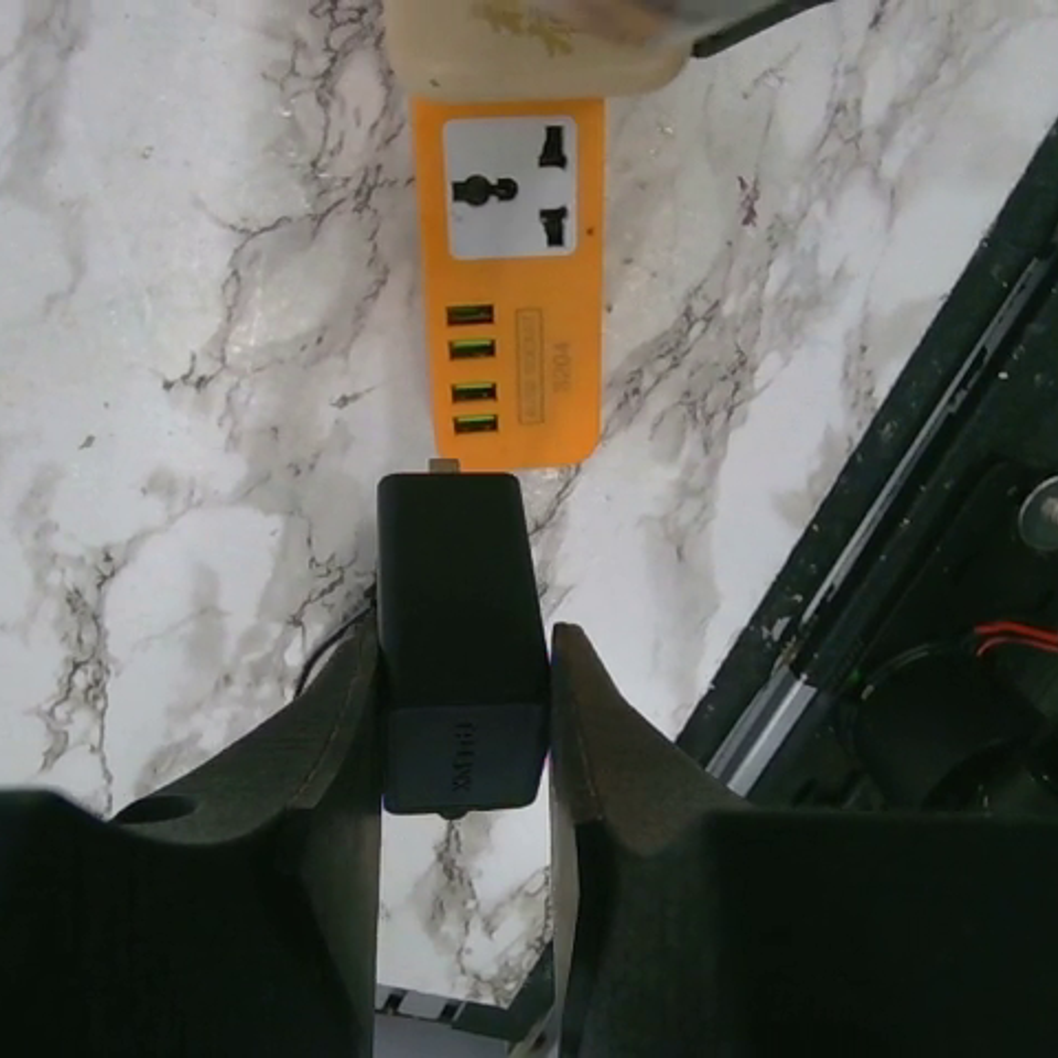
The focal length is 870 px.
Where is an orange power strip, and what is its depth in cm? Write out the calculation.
Position in the image: (508, 170)
Opposite edges: (426, 285), (602, 285)
Size in pixels = 602 - 426 = 176 px
True size ≈ 4.8 cm
Depth = focal length × true size / size in pixels = 870 × 4.8 / 176 = 23.7 cm
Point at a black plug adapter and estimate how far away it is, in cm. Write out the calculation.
Position in the image: (457, 596)
Opposite edges: (457, 475), (468, 809)
Size in pixels = √((468 - 457)² + (809 - 475)²) = 334 px
True size ≈ 5.7 cm
Depth = focal length × true size / size in pixels = 870 × 5.7 / 334 = 14.8 cm
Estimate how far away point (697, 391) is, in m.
0.285
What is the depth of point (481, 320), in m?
0.237
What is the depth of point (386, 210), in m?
0.251
